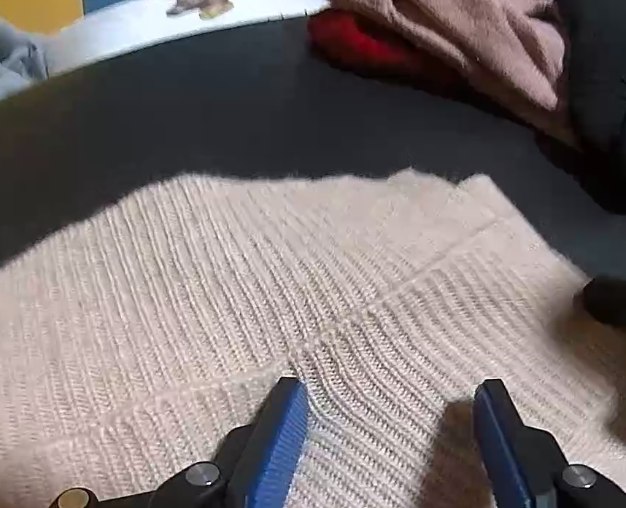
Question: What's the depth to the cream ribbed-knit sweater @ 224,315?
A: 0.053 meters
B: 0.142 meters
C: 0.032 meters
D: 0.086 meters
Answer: B

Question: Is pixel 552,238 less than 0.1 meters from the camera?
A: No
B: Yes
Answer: A

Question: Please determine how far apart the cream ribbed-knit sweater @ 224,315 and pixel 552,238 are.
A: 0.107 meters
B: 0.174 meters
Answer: B

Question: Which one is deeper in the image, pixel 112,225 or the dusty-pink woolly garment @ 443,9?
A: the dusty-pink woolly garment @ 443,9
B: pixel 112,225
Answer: A

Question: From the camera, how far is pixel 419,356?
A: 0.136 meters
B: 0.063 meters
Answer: A

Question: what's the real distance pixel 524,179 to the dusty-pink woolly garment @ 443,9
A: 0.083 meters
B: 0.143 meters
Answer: B

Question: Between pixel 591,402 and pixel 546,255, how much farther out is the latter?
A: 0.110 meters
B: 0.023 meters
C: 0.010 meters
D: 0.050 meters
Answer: D

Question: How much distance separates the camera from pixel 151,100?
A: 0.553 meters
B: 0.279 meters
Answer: B

